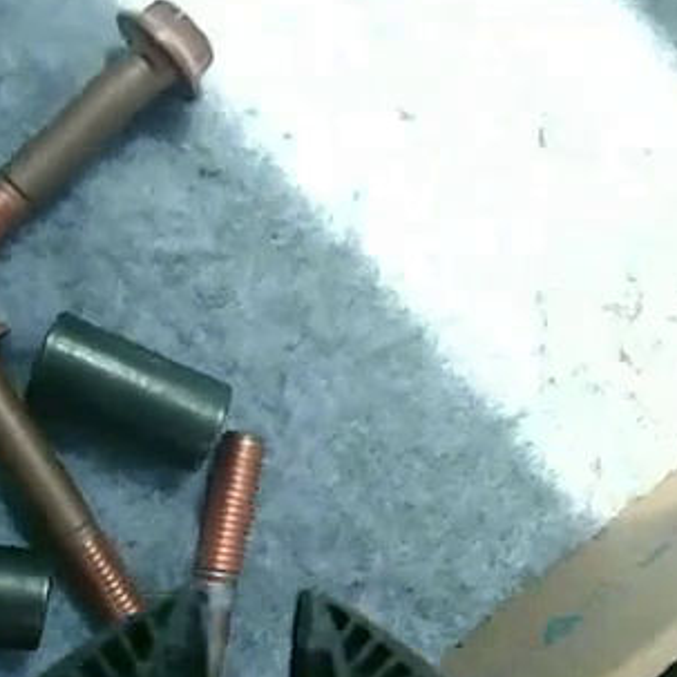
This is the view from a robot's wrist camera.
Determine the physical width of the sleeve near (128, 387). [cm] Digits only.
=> 1.7
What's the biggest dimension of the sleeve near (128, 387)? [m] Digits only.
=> 0.034
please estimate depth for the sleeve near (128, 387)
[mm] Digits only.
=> 179
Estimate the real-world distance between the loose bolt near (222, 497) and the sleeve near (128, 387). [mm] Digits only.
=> 28
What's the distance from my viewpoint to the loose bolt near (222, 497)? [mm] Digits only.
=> 191
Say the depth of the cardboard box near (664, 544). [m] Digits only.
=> 0.189
